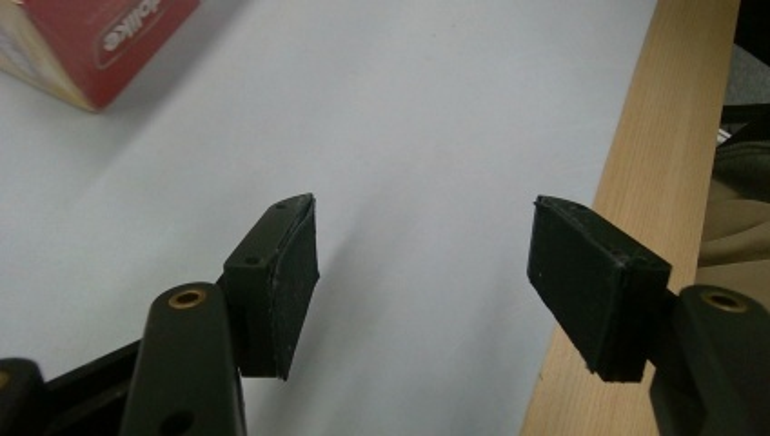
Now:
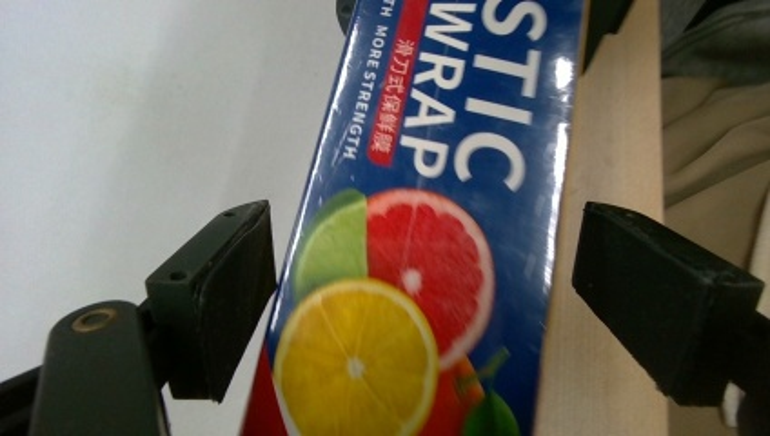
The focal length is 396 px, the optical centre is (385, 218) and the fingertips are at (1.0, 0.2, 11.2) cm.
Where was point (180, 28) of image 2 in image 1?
out of view
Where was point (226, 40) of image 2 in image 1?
out of view
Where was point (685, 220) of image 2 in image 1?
[715, 281]
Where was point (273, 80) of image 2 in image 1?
out of view
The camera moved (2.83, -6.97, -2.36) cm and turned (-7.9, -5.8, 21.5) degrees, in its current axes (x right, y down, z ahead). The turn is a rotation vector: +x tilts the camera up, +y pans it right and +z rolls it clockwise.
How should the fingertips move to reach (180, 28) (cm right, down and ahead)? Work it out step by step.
Match in image 1: out of view, so can't triangulate
Depth by eye: about 20.6 cm
Right of the camera: about -10.8 cm
Down from the camera: about -10.0 cm
Offset = (right, down, depth) - fingertips = (-10.8, -10.0, 20.6) - (1.0, 0.2, 11.2) = (-11.8, -10.2, 9.4) cm
Between the fingers? no
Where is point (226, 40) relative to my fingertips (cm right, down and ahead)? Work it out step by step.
Match in image 1: out of view, so can't triangulate
Depth by eye: about 20.4 cm
Right of the camera = (x - centre x) * depth / focal length = (226 - 385) * 20.4 / 396 = -8.2 cm
Down from the camera = (y - centre y) * depth / focal length = (40 - 218) * 20.4 / 396 = -9.2 cm
Offset = (right, down, depth) - fingertips = (-8.2, -9.2, 20.4) - (1.0, 0.2, 11.2) = (-9.2, -9.4, 9.2) cm
Between the fingers? no
